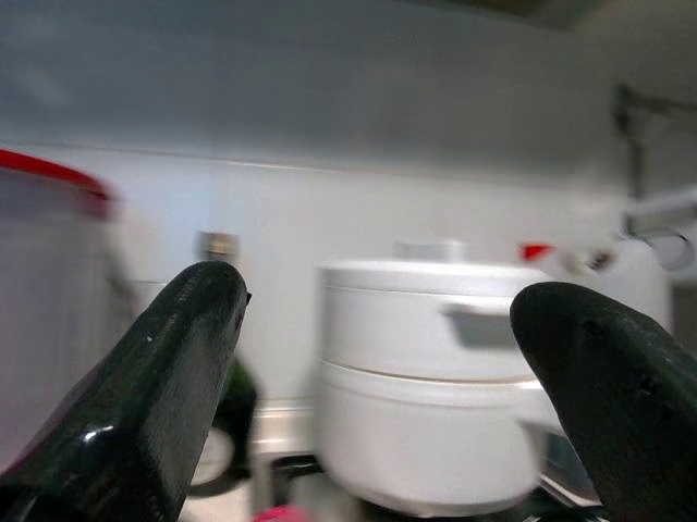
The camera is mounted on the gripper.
the spot at x=455, y=407 depth (from camera) (metres): 0.28
real distance the spot at x=455, y=407 to the white cooker seen at x=436, y=381 (metres): 0.02
sensor-to-spot at x=555, y=369 distance (metres): 0.09
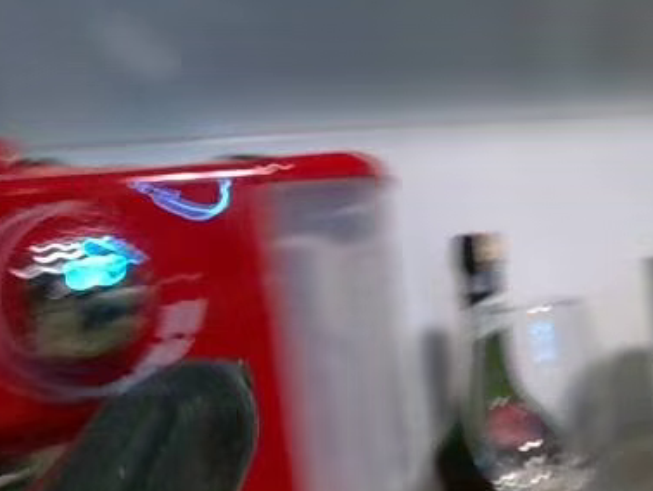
the spot at x=14, y=405 depth (from camera) (metres): 0.26
real distance the dark green bottle seen at x=493, y=469 to the spot at x=14, y=405 (metres): 0.25
sensor-to-dark green bottle seen at x=493, y=469 distance (metres): 0.38
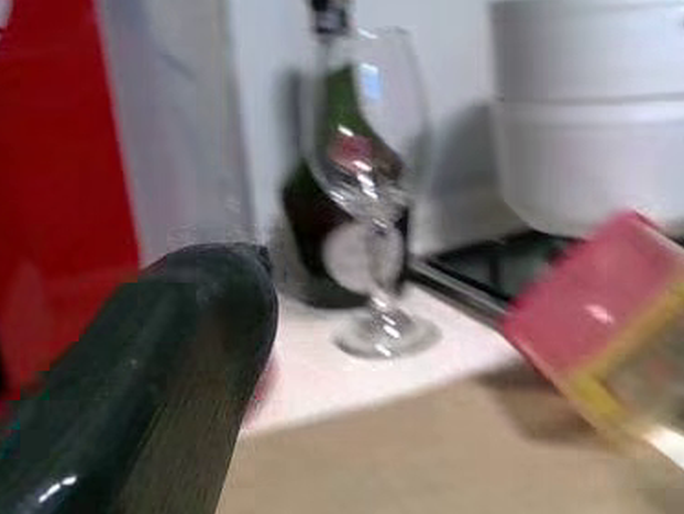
the dark bottle seen at x=310, y=224 depth (from camera) (metres): 0.52
real distance the spot at x=670, y=144 to the dark bottle seen at x=310, y=224 (metres): 0.25
sensor-to-spot at x=670, y=144 distance (metres): 0.44
